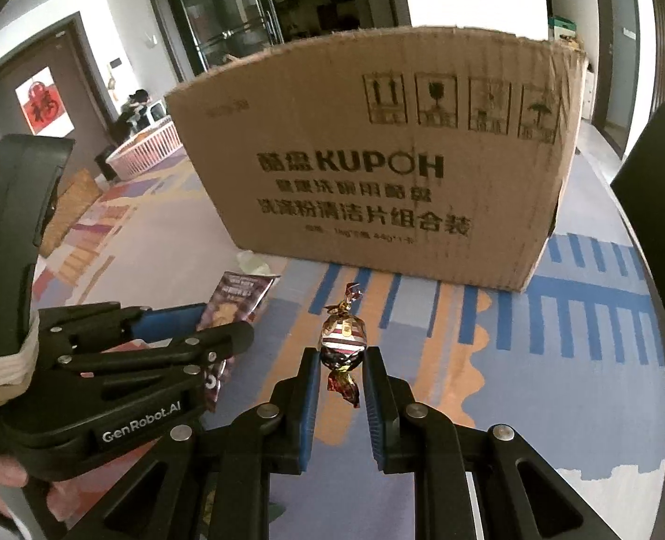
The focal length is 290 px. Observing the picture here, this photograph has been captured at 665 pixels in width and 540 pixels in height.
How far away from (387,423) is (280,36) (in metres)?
1.764

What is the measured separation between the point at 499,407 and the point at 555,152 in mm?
127

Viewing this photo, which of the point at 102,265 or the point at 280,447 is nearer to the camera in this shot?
the point at 280,447

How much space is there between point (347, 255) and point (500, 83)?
0.467 feet

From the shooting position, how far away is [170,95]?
135mm

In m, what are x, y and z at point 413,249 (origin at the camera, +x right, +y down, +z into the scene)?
(0.048, -0.012, 0.167)

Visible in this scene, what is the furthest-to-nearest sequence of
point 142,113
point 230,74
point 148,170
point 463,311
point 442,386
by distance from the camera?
point 142,113
point 148,170
point 463,311
point 442,386
point 230,74

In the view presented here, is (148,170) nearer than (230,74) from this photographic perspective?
No

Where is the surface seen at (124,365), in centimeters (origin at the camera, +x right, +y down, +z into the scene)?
(-7.6, 3.4, 8.0)

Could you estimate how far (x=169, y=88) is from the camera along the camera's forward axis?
1546mm

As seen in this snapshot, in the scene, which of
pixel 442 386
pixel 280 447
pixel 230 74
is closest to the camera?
pixel 280 447

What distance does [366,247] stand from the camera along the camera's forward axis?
0.182m

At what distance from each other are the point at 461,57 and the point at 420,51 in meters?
0.015

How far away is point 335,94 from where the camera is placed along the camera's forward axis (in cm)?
10.8

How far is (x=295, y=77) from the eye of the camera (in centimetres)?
10.7

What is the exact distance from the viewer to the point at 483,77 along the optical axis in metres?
0.078

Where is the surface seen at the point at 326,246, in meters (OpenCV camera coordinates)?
(-0.004, -0.016, 0.197)

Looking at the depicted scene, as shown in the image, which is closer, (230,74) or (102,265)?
(230,74)

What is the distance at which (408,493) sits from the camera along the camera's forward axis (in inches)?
4.13

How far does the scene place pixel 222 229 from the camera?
282 millimetres

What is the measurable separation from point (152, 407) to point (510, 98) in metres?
0.160

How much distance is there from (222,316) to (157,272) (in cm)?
16.4

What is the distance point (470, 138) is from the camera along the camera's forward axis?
100 mm
